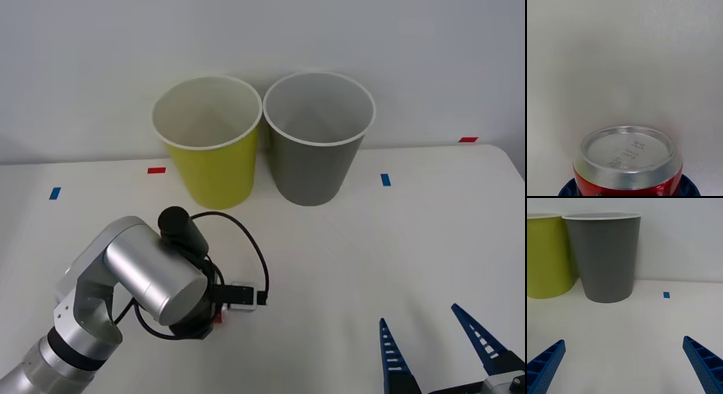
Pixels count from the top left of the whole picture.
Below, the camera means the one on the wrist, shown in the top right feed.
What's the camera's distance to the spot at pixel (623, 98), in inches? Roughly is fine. 5 in
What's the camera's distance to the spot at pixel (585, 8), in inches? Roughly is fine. 5 in
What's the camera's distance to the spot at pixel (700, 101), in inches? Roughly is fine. 5 in
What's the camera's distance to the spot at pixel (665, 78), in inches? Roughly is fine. 5 in
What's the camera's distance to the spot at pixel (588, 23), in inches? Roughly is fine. 5 in
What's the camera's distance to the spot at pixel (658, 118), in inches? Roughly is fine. 5 in
